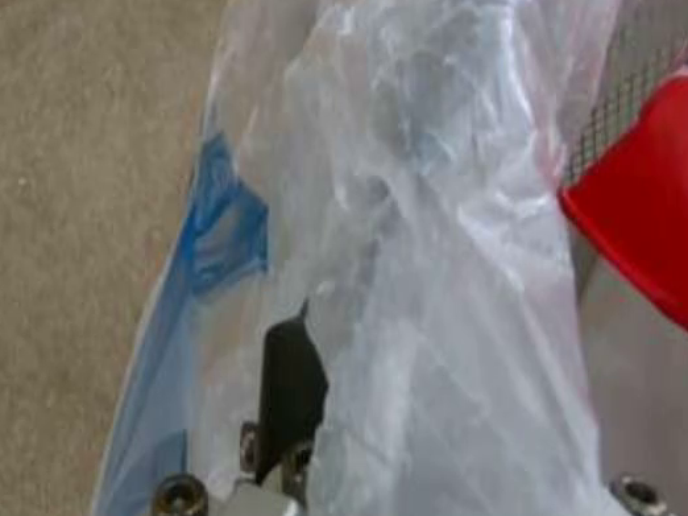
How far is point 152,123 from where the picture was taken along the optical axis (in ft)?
1.715

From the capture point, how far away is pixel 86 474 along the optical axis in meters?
0.390

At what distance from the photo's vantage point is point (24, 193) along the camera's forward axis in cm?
47.3

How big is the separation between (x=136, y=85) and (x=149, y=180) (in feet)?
0.256

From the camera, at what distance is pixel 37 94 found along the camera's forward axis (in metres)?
0.515

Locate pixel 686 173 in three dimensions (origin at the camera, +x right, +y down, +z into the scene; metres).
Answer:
(0.056, -0.010, 0.111)

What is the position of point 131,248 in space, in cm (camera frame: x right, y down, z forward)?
(-15.6, -0.6, 46.9)

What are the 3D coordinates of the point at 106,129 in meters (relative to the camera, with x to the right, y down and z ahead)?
(-0.190, -0.077, 0.512)

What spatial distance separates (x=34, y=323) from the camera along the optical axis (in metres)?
0.428

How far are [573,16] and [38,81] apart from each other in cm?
51.2

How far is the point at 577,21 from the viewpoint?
104 mm

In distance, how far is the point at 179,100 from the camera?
0.539m

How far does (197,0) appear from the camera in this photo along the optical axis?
0.595 m

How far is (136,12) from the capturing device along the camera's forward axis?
57.6cm
